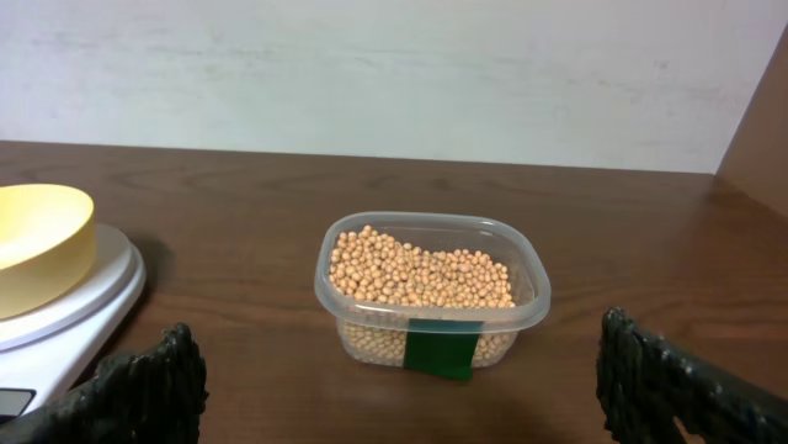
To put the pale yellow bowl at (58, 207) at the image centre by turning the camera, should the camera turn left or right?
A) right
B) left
B) left
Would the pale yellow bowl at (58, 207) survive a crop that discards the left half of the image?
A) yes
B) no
B) no
